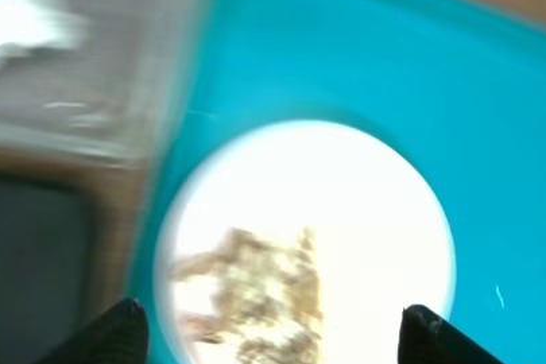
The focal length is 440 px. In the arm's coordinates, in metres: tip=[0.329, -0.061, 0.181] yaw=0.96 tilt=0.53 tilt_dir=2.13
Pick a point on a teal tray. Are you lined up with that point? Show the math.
Teal tray: at (545, 130)
Going straight down, the gripper lands at: (207, 228)
Gap right in the picture ~ 0.255 m
Gap up in the picture ~ 0.070 m
Picture right, in the arm's axes = (cos(yaw), sin(yaw)) = (cos(0.96), sin(0.96)) = (0.574, 0.819)
Picture up, in the arm's axes = (-sin(yaw), cos(yaw)) = (-0.819, 0.574)
Move = gap right * picture right + gap up * picture up = 0.255 * (0.574, 0.819) + 0.070 * (-0.819, 0.574) = (0.089, 0.249) m
New position = tip + move = (0.329, -0.061) + (0.089, 0.249) = (0.418, 0.188) m
Length of the move = sqrt(0.089**2 + 0.249**2) = 0.264 m
Lined up (within 0.02 m)? 0.264 >= 0.02, so no
